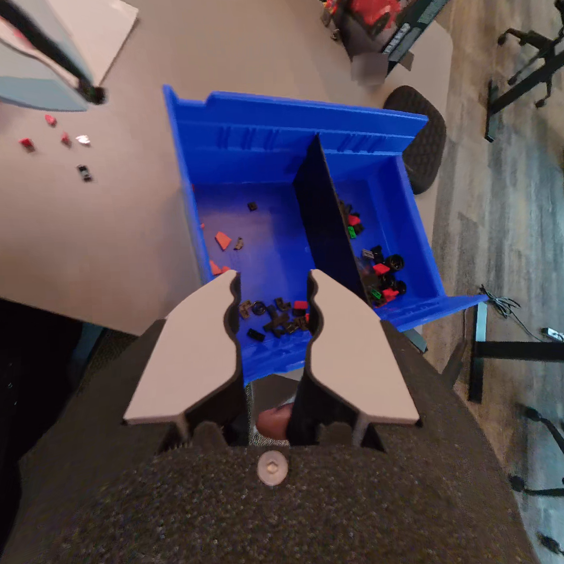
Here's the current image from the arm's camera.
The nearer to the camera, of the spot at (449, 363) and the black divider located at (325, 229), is the black divider located at (325, 229).
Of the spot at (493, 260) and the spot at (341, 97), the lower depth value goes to the spot at (341, 97).
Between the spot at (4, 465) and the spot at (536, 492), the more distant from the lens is the spot at (536, 492).
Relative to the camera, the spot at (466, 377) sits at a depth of 53.8 inches.
